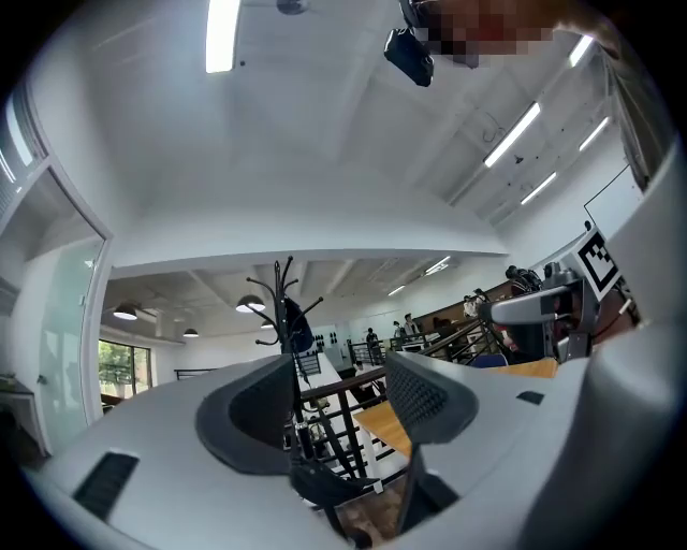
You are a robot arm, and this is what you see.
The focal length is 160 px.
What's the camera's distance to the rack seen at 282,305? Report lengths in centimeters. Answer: 67.4 centimeters
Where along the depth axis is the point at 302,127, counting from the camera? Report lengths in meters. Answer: 1.543 meters
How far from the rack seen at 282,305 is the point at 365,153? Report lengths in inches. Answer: 94.8 inches
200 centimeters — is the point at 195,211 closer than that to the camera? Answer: yes
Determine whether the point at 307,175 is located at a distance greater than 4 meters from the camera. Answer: no
